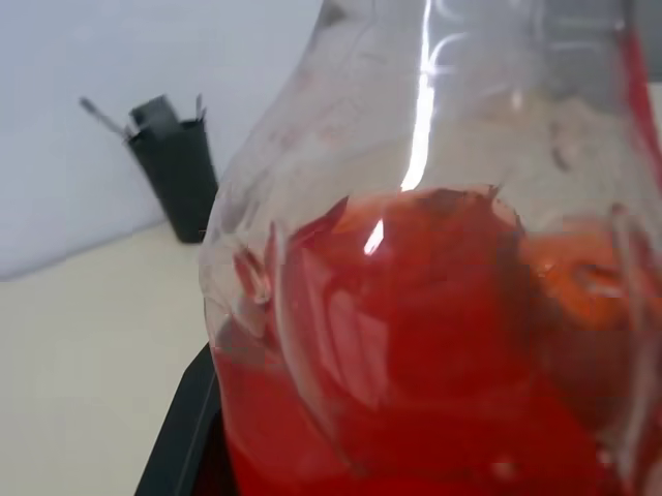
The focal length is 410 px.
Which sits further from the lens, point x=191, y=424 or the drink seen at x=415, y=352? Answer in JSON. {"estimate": "drink seen at x=415, y=352"}
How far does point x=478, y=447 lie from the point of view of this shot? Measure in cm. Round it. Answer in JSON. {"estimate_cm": 8}
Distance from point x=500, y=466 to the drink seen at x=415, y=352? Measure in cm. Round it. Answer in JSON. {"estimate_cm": 3}
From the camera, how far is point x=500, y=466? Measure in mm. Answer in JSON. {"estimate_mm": 75}
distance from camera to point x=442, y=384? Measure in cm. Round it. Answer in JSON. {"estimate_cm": 9}
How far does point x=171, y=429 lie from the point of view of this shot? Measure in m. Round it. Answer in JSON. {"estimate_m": 0.07}
